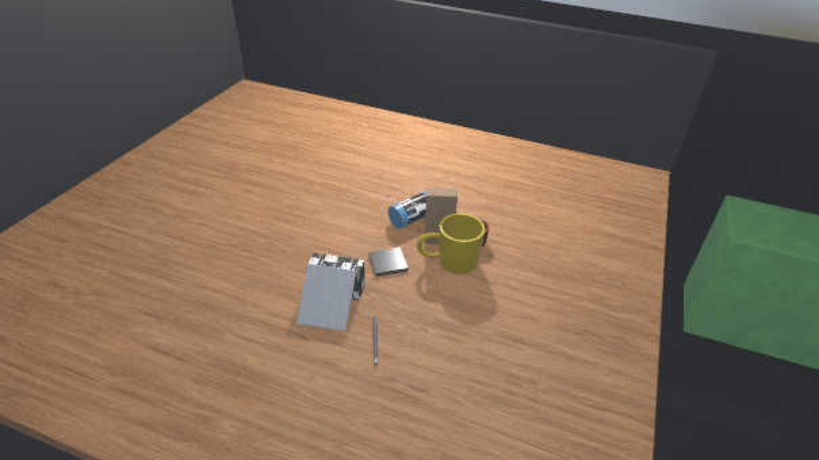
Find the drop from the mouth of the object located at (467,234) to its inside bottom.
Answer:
~7.7 centimeters
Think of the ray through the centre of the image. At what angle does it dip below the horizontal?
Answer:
~39°
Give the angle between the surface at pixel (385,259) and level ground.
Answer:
~0°
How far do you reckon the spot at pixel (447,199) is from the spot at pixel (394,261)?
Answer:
~15.2 centimeters
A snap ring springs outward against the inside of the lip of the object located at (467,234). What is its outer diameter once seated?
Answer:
~7.3 centimeters
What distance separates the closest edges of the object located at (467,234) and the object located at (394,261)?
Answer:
~3.2 centimeters
